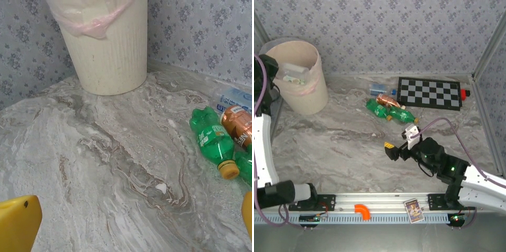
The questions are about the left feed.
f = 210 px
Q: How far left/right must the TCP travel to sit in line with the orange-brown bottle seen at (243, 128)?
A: Something like 20.1 cm right.
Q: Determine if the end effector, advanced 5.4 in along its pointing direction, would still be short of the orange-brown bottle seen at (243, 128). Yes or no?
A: Yes.
